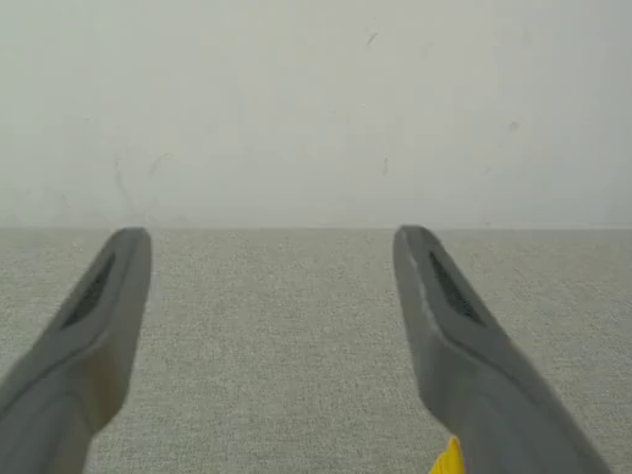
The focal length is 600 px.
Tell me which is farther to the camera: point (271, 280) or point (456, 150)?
point (456, 150)

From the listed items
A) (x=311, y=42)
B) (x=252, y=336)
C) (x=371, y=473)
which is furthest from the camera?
(x=311, y=42)

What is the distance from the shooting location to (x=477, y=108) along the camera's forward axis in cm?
59.1

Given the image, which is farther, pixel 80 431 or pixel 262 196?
pixel 262 196

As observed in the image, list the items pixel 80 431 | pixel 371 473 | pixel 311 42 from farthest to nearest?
pixel 311 42
pixel 371 473
pixel 80 431

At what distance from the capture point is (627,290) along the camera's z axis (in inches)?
14.96

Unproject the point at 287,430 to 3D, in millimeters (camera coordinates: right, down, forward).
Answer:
(-13, 84, 276)

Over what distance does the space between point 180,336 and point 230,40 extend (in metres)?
0.303

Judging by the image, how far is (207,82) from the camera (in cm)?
54.8

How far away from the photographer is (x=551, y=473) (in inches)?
2.57

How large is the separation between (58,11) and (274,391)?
1.290 ft

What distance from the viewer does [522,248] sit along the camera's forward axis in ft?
1.383

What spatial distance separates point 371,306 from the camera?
0.360 meters

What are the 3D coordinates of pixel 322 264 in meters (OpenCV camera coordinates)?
(0.003, 0.018, 0.400)

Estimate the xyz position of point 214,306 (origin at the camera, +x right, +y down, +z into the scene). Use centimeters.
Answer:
(-6.0, 4.0, 35.7)

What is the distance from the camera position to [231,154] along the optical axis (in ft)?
1.949

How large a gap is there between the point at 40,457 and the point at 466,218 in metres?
0.625

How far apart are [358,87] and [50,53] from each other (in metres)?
0.285

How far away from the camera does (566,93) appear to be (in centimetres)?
59.1

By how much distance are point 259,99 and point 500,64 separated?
233 mm

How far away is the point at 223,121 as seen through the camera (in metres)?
0.573

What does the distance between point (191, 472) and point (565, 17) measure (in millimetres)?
502

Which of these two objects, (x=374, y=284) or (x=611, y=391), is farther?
(x=374, y=284)
